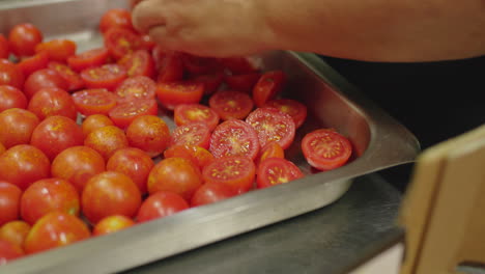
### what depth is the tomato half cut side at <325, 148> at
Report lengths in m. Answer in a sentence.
Looking through the camera, the tomato half cut side at <325, 148> is about 0.527 meters away.

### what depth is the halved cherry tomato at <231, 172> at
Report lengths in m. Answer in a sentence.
Looking through the camera, the halved cherry tomato at <231, 172> is about 0.492 meters away.

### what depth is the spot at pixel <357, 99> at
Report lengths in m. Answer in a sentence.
Looking through the camera, the spot at pixel <357, 99> is about 0.550 meters away.

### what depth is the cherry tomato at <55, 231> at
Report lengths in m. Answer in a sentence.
Looking through the camera, the cherry tomato at <55, 231> is about 0.425 meters away.

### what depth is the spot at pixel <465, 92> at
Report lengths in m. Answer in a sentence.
Looking through the camera, the spot at pixel <465, 92> is about 0.545 meters away.

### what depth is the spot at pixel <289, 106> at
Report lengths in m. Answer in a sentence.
Looking through the camera, the spot at pixel <289, 106> is about 0.587 meters away.

